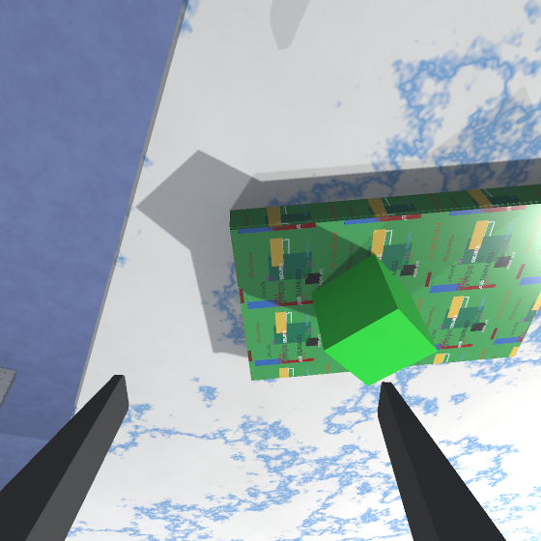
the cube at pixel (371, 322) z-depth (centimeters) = 18.7
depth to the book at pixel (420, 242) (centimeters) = 21.0
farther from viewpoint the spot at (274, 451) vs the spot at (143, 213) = spot at (274, 451)
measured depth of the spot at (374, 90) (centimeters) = 17.7
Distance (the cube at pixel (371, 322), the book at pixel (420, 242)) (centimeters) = 5.3
